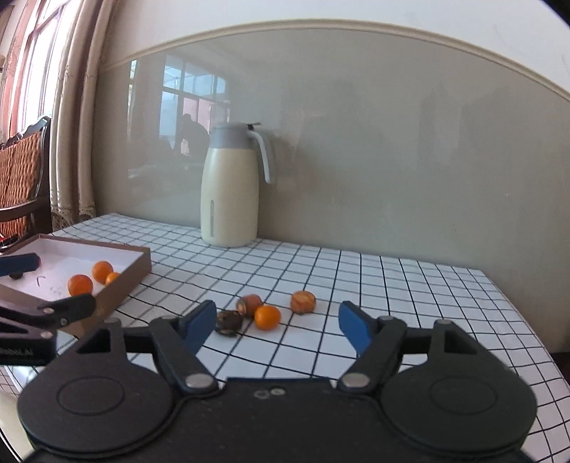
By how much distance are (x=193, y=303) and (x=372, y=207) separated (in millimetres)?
430

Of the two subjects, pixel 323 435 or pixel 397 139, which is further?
pixel 397 139

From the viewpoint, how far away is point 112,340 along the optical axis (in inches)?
2.67

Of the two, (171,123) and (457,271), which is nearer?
(457,271)

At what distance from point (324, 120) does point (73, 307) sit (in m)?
0.573

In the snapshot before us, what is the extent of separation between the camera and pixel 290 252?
577 millimetres

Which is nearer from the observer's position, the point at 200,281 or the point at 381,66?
the point at 200,281

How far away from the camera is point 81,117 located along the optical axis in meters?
0.641

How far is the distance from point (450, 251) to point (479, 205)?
137 millimetres

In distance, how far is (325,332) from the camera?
0.326m

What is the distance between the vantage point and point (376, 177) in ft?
1.814

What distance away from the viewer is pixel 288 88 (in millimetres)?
547

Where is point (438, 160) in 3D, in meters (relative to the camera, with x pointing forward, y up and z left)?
(0.498, 0.184, -0.360)

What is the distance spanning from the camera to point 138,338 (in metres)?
0.079

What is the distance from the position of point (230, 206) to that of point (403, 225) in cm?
39.0

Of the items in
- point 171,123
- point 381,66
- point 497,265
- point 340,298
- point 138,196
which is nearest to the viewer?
point 340,298

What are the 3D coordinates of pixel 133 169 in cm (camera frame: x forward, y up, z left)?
(73.4, 23.2, 46.3)

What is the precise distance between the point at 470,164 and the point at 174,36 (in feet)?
2.906

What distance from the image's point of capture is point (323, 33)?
1.577 ft

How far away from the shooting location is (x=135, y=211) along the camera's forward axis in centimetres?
77.0

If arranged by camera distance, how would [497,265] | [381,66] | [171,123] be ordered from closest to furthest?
[381,66], [497,265], [171,123]

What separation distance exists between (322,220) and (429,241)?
0.866 feet

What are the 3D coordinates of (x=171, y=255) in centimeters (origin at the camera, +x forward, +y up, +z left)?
(51.9, -2.8, 22.2)
